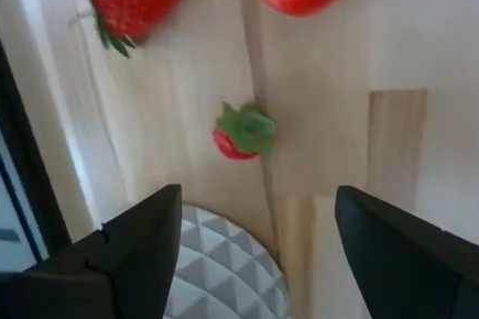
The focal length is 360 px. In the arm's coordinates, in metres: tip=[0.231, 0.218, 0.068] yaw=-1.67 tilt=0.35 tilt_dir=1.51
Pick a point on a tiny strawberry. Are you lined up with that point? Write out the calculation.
Tiny strawberry: at (242, 133)
Going straight down, the gripper lands at: (296, 133)
Gap right in the image ≈ -0.020 m
Gap up in the image ≈ 0.005 m
Image right, in the arm's axes = (cos(yaw), sin(yaw)) = (cos(-1.67), sin(-1.67)) = (-0.099, -0.995)
Image up, in the arm's axes = (-sin(yaw), cos(yaw)) = (0.995, -0.099)
Move = gap right × image right + gap up × image up = -0.020 × (-0.099, -0.995) + 0.005 × (0.995, -0.099) = (0.007, 0.019) m
Goal = tip + move = (0.231, 0.218) + (0.007, 0.019) = (0.238, 0.237) m
Length of the move = √(0.007² + 0.019²) = 0.02025 m
Lined up (within 0.02 m)? 0.02025 ≥ 0.02, so no
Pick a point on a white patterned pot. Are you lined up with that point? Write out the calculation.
White patterned pot: at (227, 274)
Going straight down, the gripper lands at: (296, 133)
Gap right in the image ≈ -0.021 m
Gap up in the image ≈ -0.057 m
Image right, in the arm's axes = (cos(yaw), sin(yaw)) = (cos(-1.67), sin(-1.67)) = (-0.099, -0.995)
Image up, in the arm's axes = (-sin(yaw), cos(yaw)) = (0.995, -0.099)
Move = gap right × image right + gap up × image up = -0.021 × (-0.099, -0.995) + (-0.057) × (0.995, -0.099) = (-0.055, 0.027) m
Goal = tip + move = (0.231, 0.218) + (-0.055, 0.027) = (0.176, 0.245) m
Length of the move = √((-0.055)² + 0.027²) = 0.061 m
Lined up (within 0.02 m)? 0.061 ≥ 0.02, so no
